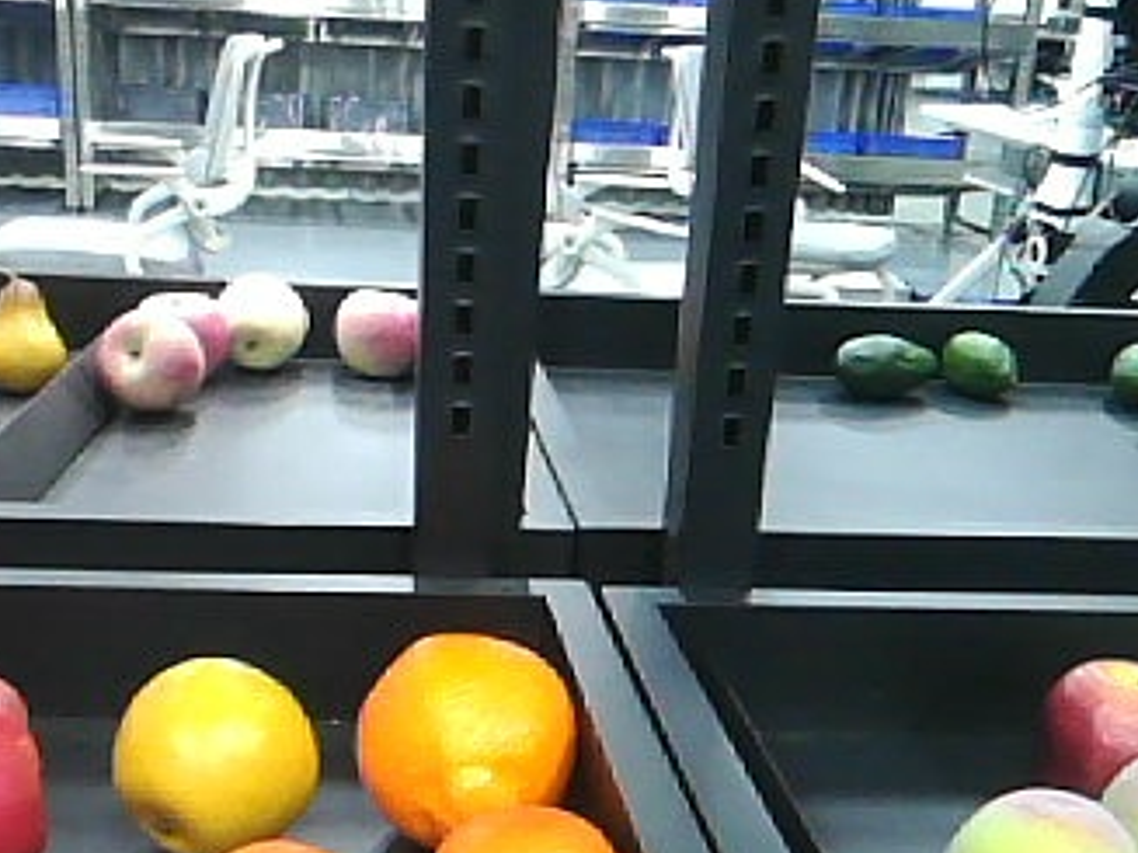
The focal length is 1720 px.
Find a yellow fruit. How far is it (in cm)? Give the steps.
Position in the image: (217, 750)
Edges: (145, 686), (285, 827)
Span in pixels = √((285 − 145)² + (827 − 686)²) = 199 px
Real span ≈ 8.0 cm
Depth = focal length × real span / span in pixels = 1720 × 8.0 / 199 = 69.1 cm
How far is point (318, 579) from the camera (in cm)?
85.6
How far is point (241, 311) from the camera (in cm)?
151.6
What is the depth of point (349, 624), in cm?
84.8
